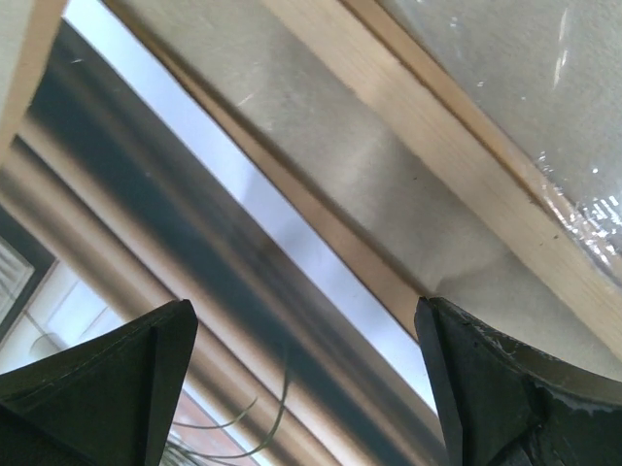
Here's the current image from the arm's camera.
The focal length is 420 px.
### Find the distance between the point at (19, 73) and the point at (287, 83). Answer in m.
The Euclidean distance from the point at (19, 73) to the point at (287, 83) measures 0.121 m.

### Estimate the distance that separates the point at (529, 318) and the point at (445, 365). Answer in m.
A straight line from the point at (529, 318) to the point at (445, 365) would be 0.041 m long.

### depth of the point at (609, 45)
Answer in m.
In this image, the depth of the point at (609, 45) is roughly 0.105 m.

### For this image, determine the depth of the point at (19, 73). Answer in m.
The distance from the camera to the point at (19, 73) is 0.178 m.

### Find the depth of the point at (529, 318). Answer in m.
The distance between the lens and the point at (529, 318) is 0.142 m.

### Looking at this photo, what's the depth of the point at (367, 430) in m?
In this image, the depth of the point at (367, 430) is roughly 0.190 m.

